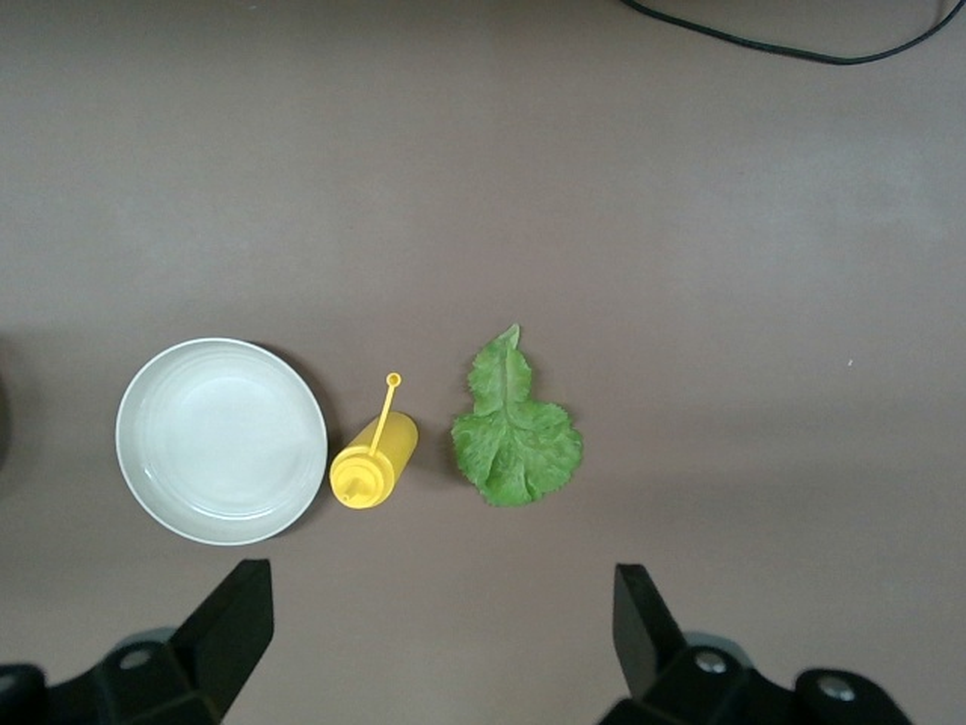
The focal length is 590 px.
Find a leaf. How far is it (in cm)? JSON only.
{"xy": [518, 444], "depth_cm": 54.5}
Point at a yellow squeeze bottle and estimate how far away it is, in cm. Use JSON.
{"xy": [367, 468], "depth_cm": 41.1}
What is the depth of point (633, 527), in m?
0.57
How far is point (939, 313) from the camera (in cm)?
54.5
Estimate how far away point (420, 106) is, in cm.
52.7
